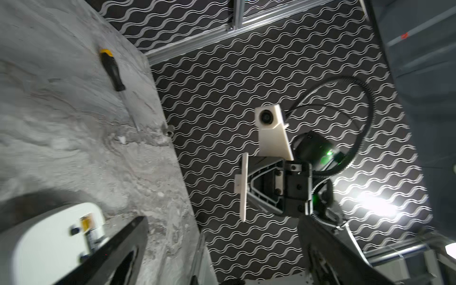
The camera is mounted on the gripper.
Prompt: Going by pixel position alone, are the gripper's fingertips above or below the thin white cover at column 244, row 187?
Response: Below.

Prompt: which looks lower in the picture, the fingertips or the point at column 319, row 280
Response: The point at column 319, row 280.

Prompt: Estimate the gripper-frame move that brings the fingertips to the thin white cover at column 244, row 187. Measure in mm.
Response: 20 mm right, 35 mm down, 64 mm forward.

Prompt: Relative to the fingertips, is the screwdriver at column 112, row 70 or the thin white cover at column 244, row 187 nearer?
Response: The thin white cover.

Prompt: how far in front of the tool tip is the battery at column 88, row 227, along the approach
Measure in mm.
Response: About 58 mm.

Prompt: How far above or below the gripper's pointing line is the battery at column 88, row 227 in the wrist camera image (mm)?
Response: 86 mm down.

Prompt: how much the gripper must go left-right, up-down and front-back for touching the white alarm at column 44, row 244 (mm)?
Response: 163 mm left, 60 mm down, 24 mm forward.

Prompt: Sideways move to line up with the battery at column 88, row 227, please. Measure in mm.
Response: 158 mm left.

